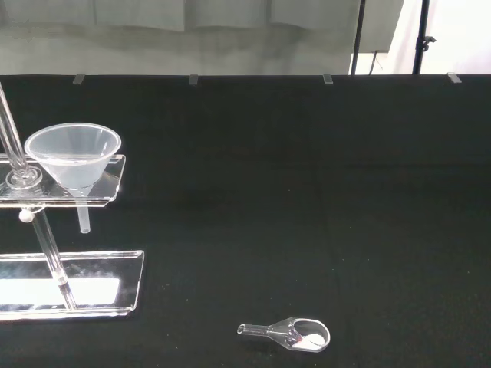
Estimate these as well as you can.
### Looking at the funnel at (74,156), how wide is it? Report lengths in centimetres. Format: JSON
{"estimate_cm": 7.5}

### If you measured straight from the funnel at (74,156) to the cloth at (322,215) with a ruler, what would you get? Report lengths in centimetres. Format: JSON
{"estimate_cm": 37.6}

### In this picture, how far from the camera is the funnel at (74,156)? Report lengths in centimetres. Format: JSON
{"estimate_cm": 49.1}

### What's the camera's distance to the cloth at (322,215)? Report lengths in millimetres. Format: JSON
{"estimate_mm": 713}

